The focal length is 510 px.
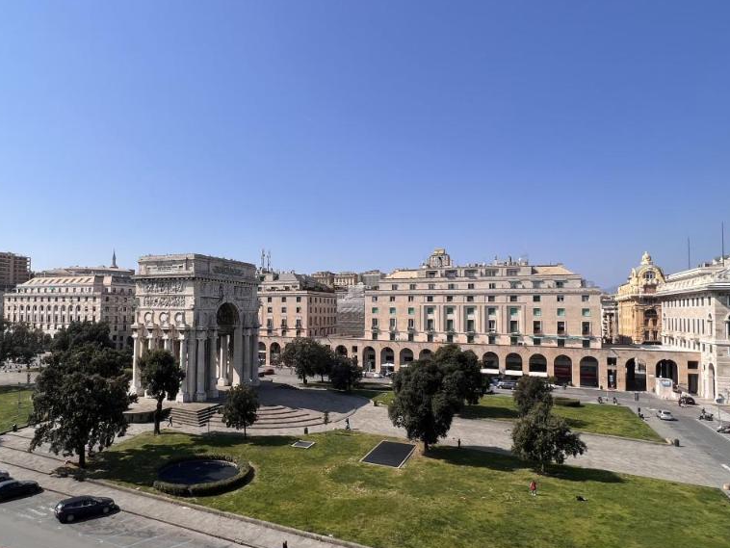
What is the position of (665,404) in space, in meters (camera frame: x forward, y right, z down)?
(76.82, 40.20, 18.30)

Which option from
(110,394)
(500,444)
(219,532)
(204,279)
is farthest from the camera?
(204,279)

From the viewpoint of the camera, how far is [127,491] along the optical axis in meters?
32.7

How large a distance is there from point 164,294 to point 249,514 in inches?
1505

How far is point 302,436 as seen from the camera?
161 feet

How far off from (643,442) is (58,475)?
5237cm

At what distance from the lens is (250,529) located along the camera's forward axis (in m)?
28.2

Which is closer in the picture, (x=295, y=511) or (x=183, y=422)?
(x=295, y=511)

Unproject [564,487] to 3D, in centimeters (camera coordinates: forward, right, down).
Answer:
(3782, 1353, 1516)

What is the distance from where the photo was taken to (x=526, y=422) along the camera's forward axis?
40.9 m

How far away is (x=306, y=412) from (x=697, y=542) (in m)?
37.7

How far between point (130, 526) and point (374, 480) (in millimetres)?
17150

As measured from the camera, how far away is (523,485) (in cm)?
3779

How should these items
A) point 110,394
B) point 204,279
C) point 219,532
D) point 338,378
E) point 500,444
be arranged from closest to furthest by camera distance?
point 219,532, point 110,394, point 500,444, point 204,279, point 338,378

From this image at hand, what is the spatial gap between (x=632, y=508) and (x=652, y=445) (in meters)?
20.2

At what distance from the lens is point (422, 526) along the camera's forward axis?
97.0ft

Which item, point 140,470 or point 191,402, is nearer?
point 140,470

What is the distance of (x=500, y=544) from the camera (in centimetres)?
2785

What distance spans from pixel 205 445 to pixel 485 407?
124 feet

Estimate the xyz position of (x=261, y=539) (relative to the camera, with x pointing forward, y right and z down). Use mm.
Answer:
(26958, -5820, 14706)

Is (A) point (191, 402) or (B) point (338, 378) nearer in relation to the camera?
(A) point (191, 402)

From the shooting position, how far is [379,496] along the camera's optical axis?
34009mm

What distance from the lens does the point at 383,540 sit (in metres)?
27.5
